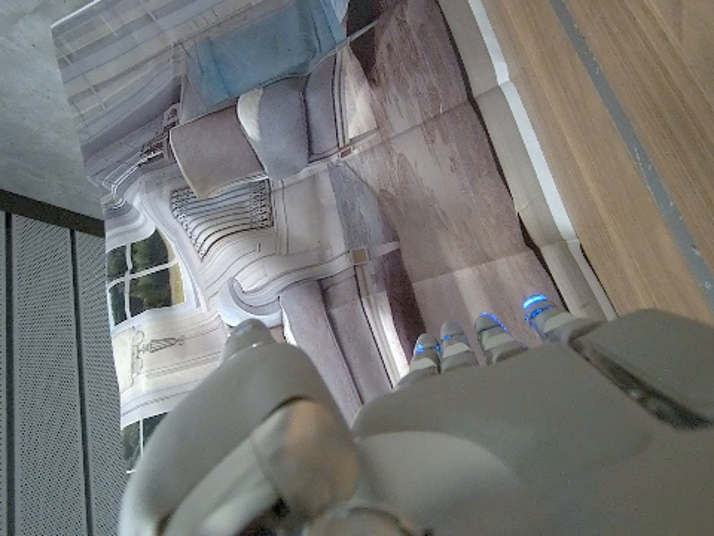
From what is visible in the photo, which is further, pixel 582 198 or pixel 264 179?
pixel 264 179

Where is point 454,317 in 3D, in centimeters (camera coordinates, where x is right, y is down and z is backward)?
(12.0, 5.7, -39.7)

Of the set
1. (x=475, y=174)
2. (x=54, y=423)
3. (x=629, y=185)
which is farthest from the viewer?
(x=54, y=423)

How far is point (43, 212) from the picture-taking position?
4.139ft

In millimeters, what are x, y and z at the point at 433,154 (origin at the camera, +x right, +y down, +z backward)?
(116, -156, -499)

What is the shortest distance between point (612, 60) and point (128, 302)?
0.82 meters

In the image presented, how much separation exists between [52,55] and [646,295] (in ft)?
4.13

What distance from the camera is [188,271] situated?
0.66 m

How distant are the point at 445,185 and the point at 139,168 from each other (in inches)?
23.36

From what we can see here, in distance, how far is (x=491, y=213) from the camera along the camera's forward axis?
451mm

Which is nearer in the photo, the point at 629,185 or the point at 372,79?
the point at 629,185

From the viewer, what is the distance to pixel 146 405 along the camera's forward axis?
0.60m

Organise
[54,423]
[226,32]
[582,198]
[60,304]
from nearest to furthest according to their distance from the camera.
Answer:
[582,198]
[226,32]
[54,423]
[60,304]

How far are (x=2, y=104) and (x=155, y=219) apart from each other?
2.277 ft

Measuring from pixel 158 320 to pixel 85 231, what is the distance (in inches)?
38.65

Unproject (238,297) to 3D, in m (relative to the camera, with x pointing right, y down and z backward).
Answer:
(-0.194, 0.045, -0.551)

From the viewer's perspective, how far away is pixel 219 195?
0.59 m

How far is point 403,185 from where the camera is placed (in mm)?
507

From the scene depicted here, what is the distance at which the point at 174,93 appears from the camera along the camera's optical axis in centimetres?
75.9

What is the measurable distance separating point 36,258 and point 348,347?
53.08 inches

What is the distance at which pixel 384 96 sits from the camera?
0.52 meters

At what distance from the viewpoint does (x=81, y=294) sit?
1.25 metres

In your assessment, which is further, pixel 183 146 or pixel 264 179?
pixel 183 146
